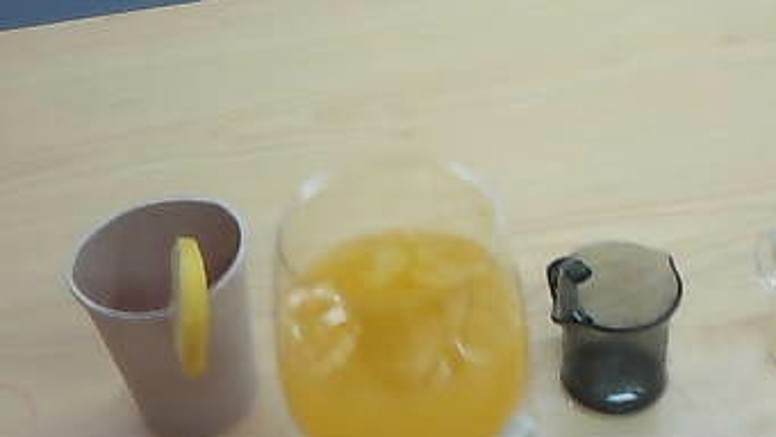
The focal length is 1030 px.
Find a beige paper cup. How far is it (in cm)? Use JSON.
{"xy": [124, 260], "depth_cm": 47.1}
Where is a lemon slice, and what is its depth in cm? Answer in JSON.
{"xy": [187, 271], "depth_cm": 39.3}
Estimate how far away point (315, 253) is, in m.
0.313
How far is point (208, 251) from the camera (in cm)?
47.8
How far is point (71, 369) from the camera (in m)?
0.510
